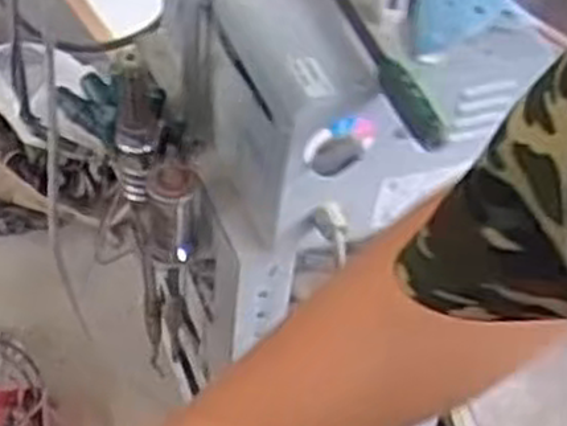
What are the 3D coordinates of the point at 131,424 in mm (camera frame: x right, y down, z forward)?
(-234, 324, 1530)

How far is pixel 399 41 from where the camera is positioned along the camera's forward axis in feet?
3.04

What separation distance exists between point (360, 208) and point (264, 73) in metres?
0.17

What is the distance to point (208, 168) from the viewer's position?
108.0 centimetres

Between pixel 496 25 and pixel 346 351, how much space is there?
0.55 m

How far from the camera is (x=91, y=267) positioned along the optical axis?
1664mm

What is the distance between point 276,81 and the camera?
2.957ft

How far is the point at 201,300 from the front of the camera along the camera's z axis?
1.24 m

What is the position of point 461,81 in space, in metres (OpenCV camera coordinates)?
(0.154, -0.119, 0.930)

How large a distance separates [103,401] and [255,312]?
54.7 cm

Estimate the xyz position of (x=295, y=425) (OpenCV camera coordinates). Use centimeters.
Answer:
(0.4, 9.5, 46.2)

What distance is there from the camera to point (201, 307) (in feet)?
4.10

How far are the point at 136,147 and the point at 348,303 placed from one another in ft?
1.94

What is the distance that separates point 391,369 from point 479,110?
0.53 metres

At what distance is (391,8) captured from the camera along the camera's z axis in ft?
3.07

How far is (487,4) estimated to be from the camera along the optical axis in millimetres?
942

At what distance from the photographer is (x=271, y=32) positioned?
3.035ft
